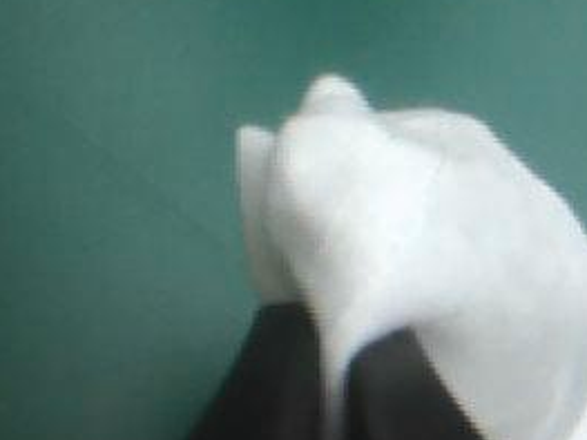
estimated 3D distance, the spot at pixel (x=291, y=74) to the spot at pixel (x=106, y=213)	5.8 centimetres
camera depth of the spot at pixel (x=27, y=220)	25.0 centimetres
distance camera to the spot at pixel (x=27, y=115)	25.9 centimetres
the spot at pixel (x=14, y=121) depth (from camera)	25.7 centimetres
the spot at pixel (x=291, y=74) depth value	27.2 centimetres
